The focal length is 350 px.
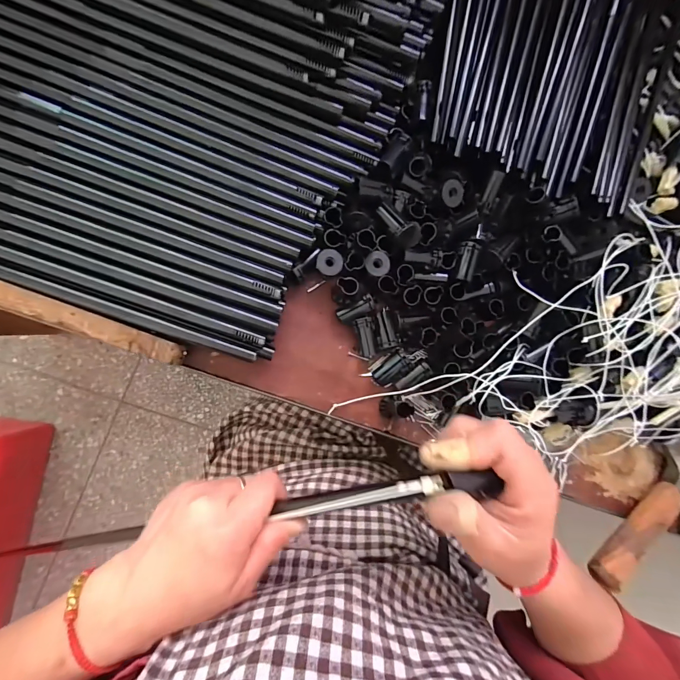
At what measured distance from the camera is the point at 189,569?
0.192 meters

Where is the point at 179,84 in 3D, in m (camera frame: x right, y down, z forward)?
(-0.131, -0.208, 0.281)

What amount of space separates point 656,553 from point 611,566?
236 millimetres

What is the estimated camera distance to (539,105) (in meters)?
0.309

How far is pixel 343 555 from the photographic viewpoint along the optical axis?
28.9 centimetres

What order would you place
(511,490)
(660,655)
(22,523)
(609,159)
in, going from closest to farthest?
(511,490)
(660,655)
(609,159)
(22,523)

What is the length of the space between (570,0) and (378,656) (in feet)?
1.739

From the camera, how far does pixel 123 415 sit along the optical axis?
0.950m

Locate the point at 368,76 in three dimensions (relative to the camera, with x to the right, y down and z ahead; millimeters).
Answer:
(24, -224, 294)

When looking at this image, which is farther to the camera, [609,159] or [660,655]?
[609,159]

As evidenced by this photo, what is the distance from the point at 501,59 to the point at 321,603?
1.444ft

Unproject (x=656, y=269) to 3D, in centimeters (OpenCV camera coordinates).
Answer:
(29.7, -6.6, 32.3)

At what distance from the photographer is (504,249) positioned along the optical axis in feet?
1.026

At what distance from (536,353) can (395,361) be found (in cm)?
13.4

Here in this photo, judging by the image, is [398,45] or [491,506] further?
[398,45]

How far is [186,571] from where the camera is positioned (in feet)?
0.631

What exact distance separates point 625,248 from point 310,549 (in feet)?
1.266

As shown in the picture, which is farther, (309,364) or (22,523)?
(22,523)

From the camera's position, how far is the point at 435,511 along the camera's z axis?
15.9cm

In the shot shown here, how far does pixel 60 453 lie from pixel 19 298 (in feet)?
3.013

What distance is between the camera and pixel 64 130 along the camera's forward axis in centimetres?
26.0

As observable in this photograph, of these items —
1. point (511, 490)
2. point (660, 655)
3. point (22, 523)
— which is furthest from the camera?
point (22, 523)

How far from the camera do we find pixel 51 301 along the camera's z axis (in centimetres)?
25.3
